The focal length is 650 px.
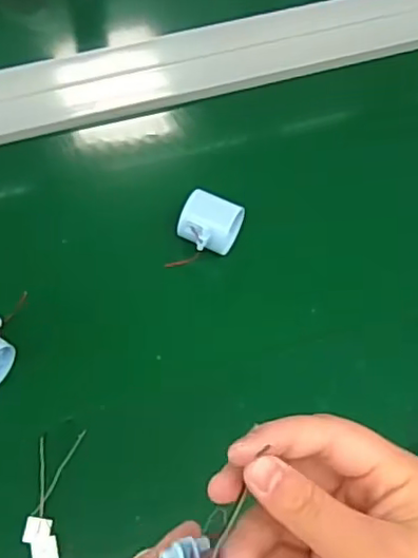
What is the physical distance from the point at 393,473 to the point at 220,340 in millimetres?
486

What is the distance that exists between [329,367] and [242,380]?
9.3 centimetres

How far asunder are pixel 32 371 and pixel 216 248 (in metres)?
0.224

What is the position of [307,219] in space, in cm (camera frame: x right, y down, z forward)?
(11.0, -6.5, 72.6)

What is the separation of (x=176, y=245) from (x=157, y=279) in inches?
1.75

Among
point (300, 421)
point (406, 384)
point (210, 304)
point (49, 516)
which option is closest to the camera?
point (300, 421)

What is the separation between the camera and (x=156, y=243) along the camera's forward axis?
0.718 m

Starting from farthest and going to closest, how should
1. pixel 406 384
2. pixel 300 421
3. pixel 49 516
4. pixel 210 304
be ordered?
pixel 210 304 > pixel 406 384 > pixel 49 516 > pixel 300 421

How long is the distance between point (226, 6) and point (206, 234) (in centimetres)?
75.1

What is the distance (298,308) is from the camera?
0.720m

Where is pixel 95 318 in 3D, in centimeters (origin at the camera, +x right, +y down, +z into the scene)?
(-11.9, 4.2, 67.6)

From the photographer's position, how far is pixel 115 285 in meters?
0.690

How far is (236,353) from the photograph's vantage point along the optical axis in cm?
71.3

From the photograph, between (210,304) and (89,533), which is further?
(210,304)

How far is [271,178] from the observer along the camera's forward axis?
2.405 ft

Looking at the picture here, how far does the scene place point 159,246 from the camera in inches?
28.24

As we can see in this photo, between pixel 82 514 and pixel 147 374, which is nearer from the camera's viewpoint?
pixel 82 514

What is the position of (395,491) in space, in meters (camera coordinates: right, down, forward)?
(0.067, 0.077, 0.232)

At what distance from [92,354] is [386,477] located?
1.540ft

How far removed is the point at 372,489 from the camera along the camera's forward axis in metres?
0.236

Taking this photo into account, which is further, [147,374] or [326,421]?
[147,374]

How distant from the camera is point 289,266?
0.728 meters

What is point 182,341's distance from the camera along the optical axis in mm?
705
